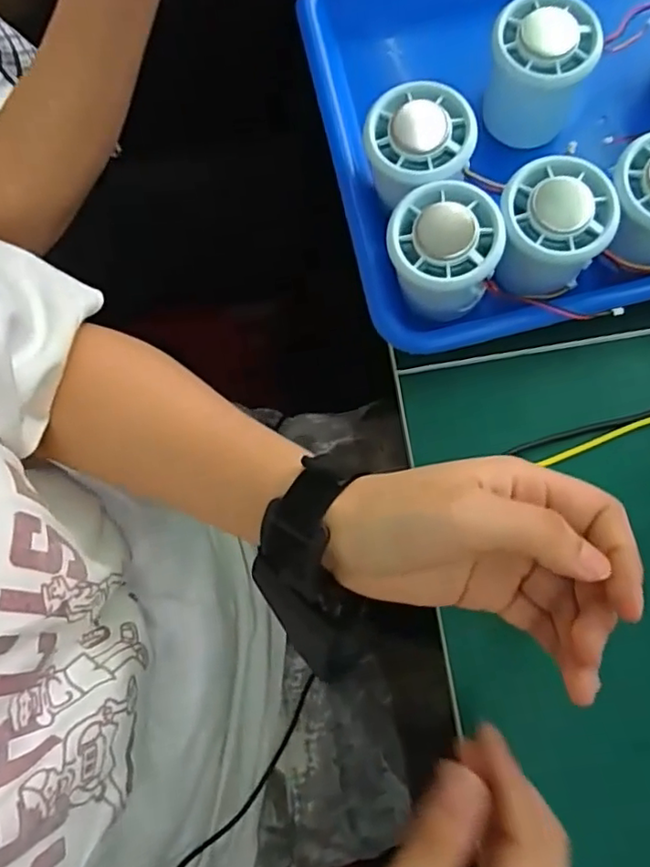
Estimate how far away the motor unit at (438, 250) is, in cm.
30.8
